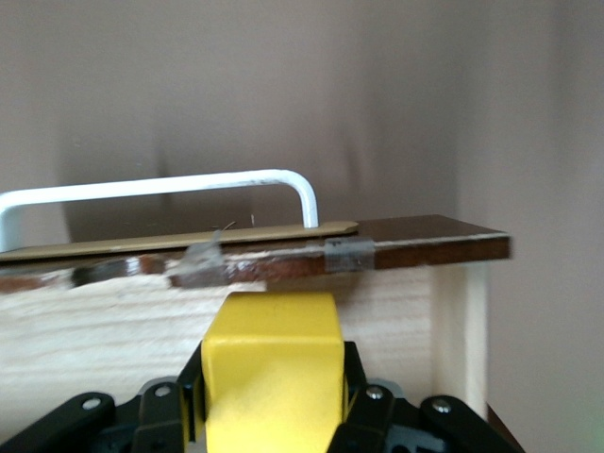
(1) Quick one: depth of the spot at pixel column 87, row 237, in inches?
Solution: 13.4 in
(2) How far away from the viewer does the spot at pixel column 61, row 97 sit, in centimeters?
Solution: 31.5 cm
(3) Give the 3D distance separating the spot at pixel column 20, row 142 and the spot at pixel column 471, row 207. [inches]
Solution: 16.2 in
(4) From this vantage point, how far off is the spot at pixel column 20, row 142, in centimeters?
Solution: 32.3 cm
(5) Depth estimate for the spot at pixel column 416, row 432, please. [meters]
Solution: 0.103 m
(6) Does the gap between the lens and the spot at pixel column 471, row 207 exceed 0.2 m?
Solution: yep
